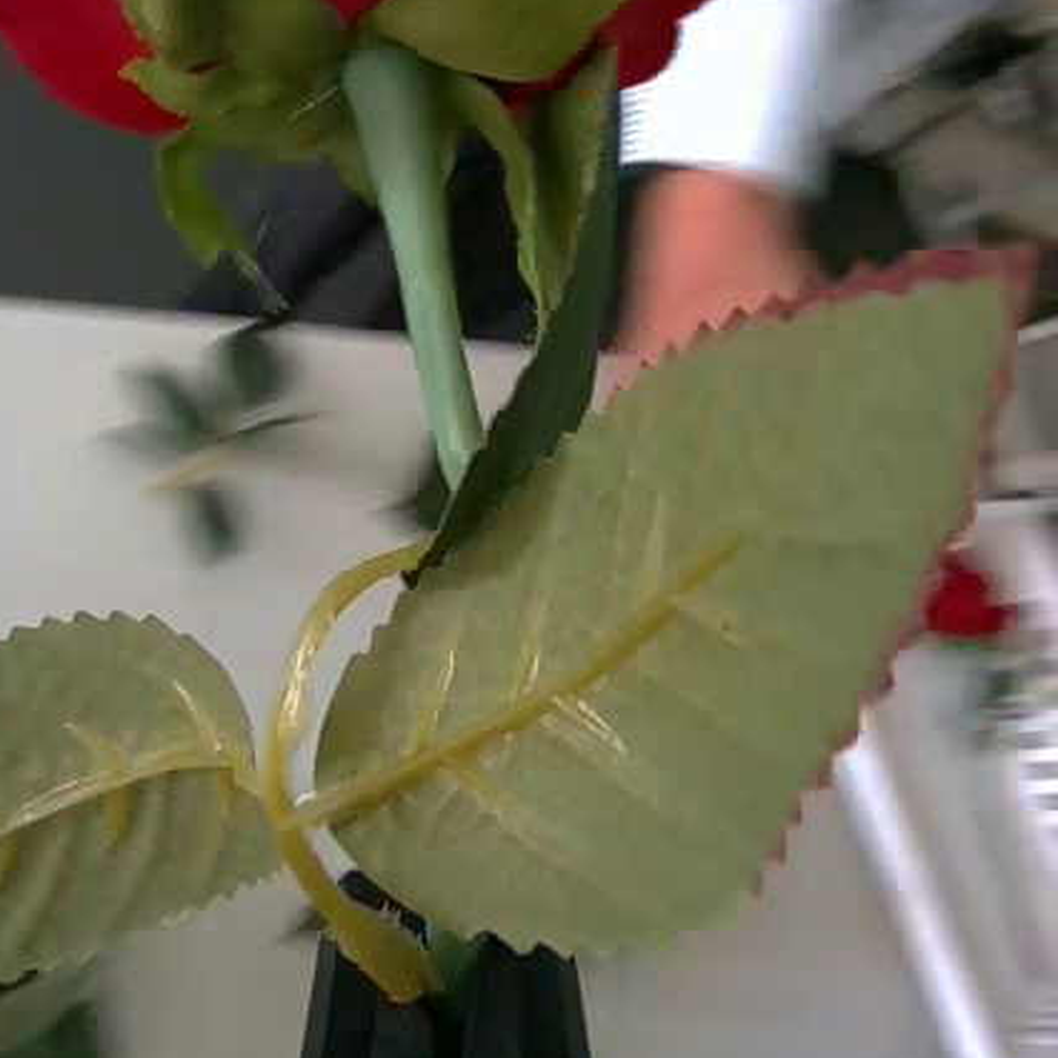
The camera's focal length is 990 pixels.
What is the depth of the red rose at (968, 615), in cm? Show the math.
Real span ≈ 5.6 cm
Endpoints: (960, 639), (983, 575)
Apparent span = √((983 − 960)² + (639 − 575)²) = 68 px
Distance = focal length × real span / apparent span = 990 × 5.6 / 68 = 81.5 cm
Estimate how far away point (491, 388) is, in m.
0.68
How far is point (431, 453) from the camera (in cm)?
60.8
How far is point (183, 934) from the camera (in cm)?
40.6
